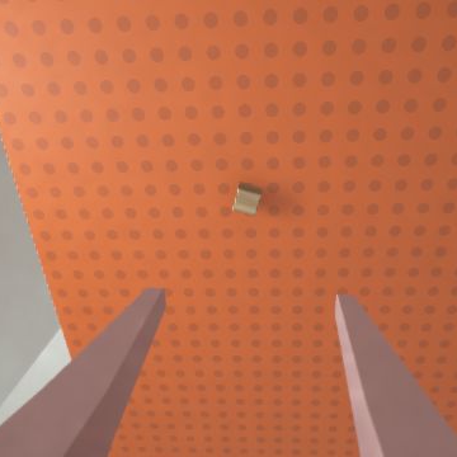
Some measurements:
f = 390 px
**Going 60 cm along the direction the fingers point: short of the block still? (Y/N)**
N

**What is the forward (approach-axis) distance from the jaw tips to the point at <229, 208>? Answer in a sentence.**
The point at <229, 208> is 26.3 cm ahead.

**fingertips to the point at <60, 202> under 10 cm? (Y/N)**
N

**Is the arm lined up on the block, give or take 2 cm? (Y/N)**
N

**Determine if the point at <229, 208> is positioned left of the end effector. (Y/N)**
Y

